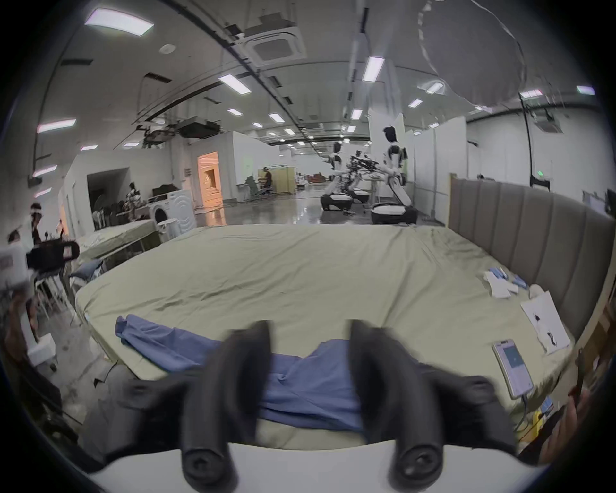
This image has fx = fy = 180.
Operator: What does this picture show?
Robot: A fisheye view over a bed with a pale green sheet and a crumpled blue cloth on it, in a large indoor space with robots in the background.
Operator: The spot at [299, 376] and point [423, 307]: distance? A rough figure will do.
Robot: approximately 0.3 m
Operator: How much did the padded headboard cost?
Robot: Can't tell from the photo.
Operator: If I'm looking through this camera, how far away is point [292, 272]? A rough figure will do.
Robot: approximately 0.6 m
Operator: How much distance separates the camera from point [423, 307]? A rough figure will do.
Robot: approximately 0.4 m
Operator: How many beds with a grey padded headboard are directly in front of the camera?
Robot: There is one.
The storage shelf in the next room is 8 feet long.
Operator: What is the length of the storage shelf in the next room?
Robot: The storage shelf is 8 feet long.
